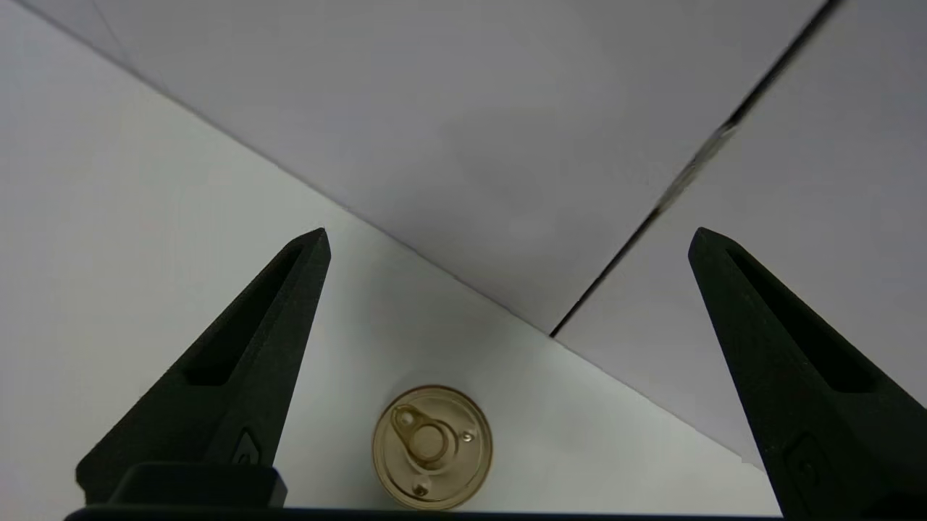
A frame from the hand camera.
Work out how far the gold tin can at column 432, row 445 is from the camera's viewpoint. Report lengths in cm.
25.7 centimeters.
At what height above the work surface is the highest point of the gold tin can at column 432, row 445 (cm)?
3.7 centimeters.
